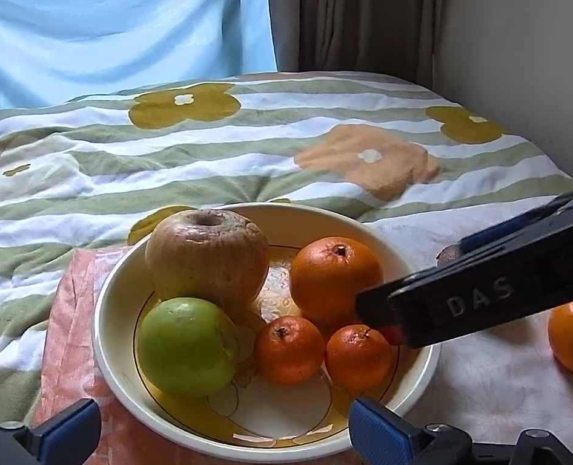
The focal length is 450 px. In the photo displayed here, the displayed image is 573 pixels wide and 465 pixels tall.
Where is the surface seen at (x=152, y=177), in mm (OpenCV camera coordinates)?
(-241, -105, 802)

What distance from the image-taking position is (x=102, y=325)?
231 millimetres

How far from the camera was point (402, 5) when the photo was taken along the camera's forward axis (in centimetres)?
139.1

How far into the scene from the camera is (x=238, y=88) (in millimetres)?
1106

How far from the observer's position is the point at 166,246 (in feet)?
0.79

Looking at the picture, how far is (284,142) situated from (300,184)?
16.8 cm

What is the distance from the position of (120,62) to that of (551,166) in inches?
50.45

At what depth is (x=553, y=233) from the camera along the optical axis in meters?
0.12

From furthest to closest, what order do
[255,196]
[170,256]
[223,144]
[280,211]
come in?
[223,144]
[255,196]
[280,211]
[170,256]

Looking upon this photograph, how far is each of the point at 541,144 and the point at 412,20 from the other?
2.032 feet

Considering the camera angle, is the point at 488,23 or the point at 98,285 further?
the point at 488,23

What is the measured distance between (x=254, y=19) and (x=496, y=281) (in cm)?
153.2

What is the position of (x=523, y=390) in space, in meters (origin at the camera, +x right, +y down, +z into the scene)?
(0.154, 0.092, 0.245)

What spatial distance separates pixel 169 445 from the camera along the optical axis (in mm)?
206

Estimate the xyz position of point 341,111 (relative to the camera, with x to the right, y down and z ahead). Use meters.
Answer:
(0.138, -0.297, 1.076)

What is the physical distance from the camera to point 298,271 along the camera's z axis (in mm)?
263

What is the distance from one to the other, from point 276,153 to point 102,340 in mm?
700

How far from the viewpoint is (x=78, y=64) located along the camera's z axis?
1309mm

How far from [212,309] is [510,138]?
97.8 centimetres

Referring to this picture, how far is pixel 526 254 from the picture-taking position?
0.12 m

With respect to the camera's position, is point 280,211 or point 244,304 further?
point 280,211

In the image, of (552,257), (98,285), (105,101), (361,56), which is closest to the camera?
(552,257)

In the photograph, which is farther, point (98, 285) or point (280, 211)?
point (280, 211)
